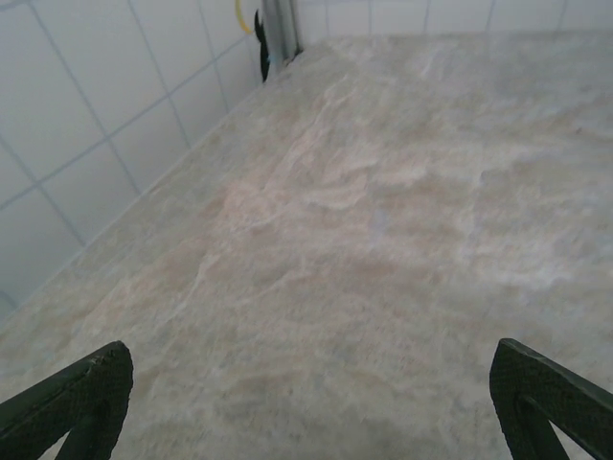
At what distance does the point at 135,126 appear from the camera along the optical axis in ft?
1.116

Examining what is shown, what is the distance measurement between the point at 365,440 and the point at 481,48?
0.412 metres

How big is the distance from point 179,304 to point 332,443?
0.106 meters

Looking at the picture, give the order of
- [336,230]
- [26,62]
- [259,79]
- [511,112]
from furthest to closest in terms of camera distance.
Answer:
[259,79], [511,112], [26,62], [336,230]

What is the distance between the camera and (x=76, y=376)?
7.5 cm

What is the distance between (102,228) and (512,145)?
33.3 cm

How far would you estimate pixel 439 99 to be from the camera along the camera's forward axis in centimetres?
32.6

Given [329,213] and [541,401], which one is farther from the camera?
[329,213]

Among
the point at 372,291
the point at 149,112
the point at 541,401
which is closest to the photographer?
the point at 541,401

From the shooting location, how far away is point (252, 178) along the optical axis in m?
0.278

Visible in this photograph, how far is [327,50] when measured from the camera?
0.470m

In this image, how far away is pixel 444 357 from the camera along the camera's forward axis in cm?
15.7

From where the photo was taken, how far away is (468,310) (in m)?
0.172

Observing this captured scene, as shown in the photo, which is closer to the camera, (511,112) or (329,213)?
(329,213)

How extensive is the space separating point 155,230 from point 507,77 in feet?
1.081

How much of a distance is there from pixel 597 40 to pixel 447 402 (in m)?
0.411

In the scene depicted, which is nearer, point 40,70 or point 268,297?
point 268,297

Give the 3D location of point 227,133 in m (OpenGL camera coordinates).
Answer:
(-0.071, 0.089, -0.340)

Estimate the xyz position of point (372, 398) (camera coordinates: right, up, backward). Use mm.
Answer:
(27, -66, -149)

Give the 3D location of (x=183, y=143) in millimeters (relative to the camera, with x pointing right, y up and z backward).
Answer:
(-129, 93, -395)

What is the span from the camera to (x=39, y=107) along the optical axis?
265mm

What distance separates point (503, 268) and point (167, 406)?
169 mm

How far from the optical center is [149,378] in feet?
0.559
